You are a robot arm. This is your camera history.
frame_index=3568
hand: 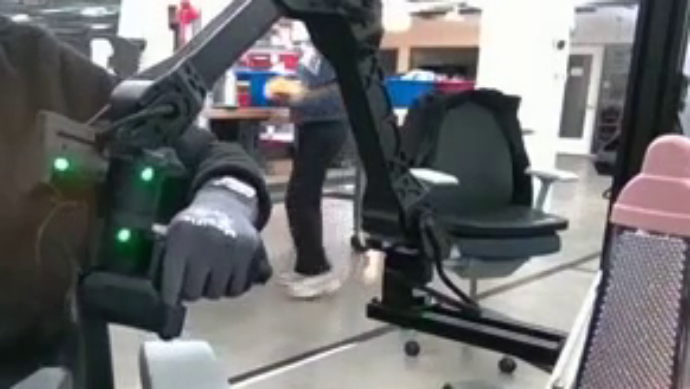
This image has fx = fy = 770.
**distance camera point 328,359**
roughly 340.9 centimeters

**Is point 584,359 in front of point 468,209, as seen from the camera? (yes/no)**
yes

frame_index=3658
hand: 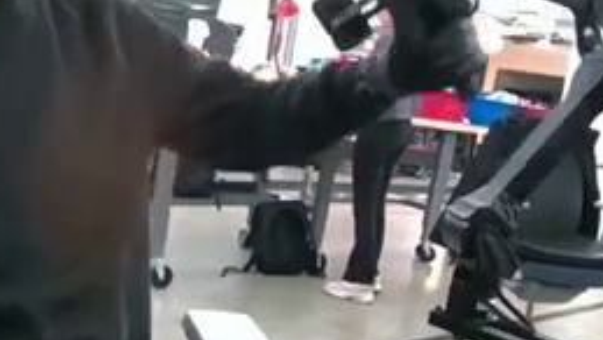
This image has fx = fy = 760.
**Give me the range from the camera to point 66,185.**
roughly 66.4 centimeters

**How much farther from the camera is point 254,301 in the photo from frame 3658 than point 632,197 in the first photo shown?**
315.0 centimeters

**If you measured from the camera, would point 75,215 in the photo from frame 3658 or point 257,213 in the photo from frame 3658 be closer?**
point 75,215 in the photo from frame 3658

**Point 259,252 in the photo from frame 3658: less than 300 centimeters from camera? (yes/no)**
no

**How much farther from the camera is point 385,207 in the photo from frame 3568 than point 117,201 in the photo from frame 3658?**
24.3 centimeters

